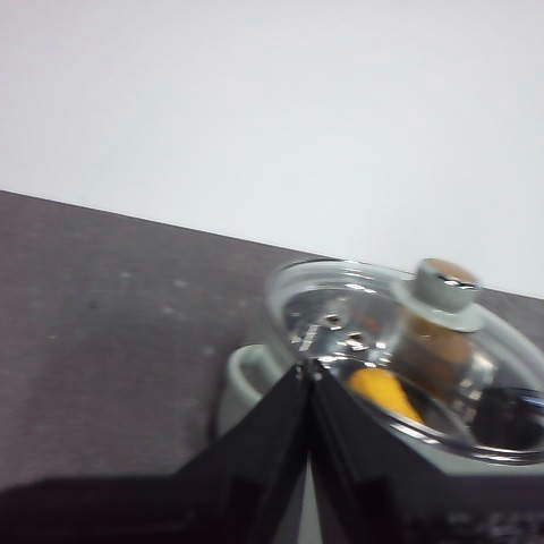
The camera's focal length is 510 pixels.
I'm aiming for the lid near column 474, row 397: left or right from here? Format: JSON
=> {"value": "right"}
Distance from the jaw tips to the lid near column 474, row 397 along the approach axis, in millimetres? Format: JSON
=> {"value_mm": 266}
